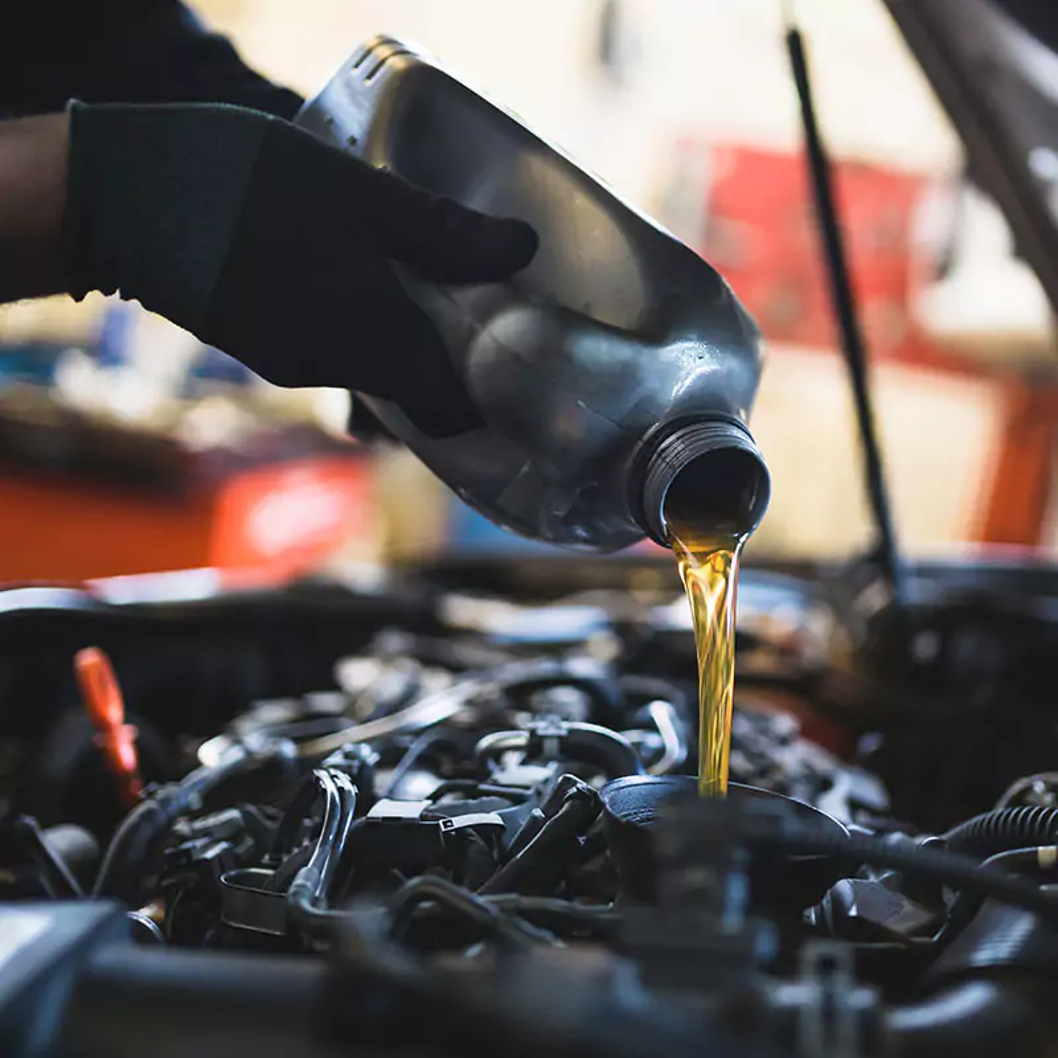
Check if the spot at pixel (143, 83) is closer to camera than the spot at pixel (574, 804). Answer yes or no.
No.
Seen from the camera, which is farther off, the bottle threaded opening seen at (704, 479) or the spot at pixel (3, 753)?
spot at pixel (3, 753)
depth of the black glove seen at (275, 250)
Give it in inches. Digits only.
27.7
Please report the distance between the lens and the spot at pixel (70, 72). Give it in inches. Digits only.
33.0
